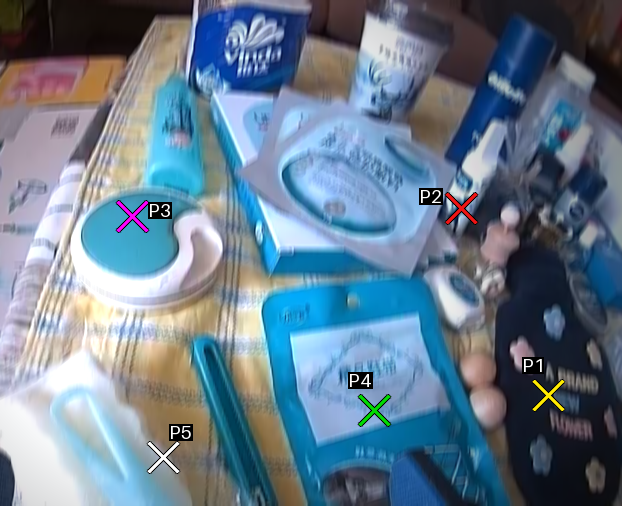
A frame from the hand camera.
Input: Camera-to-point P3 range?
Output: 222 mm.
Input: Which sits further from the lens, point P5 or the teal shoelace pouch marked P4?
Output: The teal shoelace pouch marked P4.
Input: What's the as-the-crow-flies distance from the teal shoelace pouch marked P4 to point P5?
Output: 102 mm.
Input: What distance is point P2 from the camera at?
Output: 311 mm.
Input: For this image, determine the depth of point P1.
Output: 242 mm.
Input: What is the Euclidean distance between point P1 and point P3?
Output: 261 mm.
